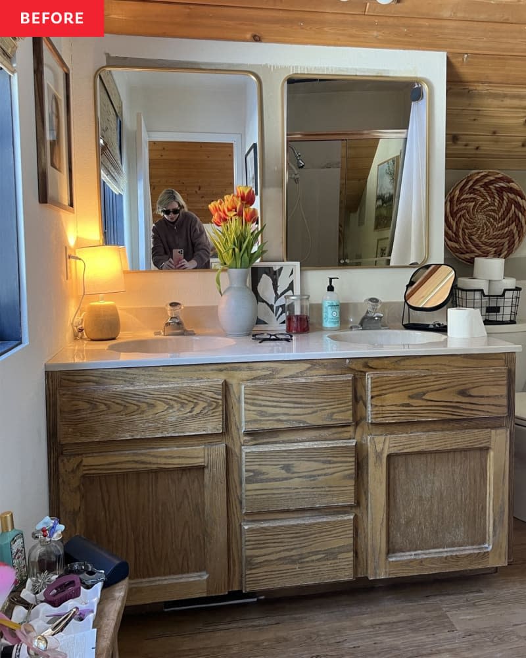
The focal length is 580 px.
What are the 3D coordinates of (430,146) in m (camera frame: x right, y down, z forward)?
(0.69, -0.75, 2.38)

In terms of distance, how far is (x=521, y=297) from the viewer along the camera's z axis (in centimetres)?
295

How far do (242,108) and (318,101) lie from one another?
0.98 ft

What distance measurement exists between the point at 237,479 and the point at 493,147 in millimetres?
2006

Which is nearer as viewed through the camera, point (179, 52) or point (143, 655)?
point (143, 655)

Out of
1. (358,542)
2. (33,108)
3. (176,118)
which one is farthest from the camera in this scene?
(176,118)

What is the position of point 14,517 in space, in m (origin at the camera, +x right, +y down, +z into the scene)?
(-0.55, 0.42, 1.28)

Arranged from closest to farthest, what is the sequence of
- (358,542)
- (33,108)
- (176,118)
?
1. (33,108)
2. (358,542)
3. (176,118)

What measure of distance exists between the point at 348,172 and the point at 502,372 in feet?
3.21

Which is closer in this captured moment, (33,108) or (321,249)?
(33,108)

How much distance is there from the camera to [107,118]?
2.13 m

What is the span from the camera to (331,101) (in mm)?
2264

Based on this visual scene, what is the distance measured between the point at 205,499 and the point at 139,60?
5.13 feet

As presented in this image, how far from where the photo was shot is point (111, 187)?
2148 millimetres

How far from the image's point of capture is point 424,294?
2.34 m

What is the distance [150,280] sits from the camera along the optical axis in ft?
7.36

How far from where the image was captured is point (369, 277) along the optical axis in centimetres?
241

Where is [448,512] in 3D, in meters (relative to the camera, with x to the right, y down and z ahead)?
(0.60, 0.59, 1.89)

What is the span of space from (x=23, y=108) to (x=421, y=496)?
160 centimetres

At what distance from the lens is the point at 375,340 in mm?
2199

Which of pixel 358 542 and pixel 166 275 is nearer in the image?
pixel 358 542

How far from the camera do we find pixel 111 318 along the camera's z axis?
2031 millimetres

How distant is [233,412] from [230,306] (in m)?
0.49
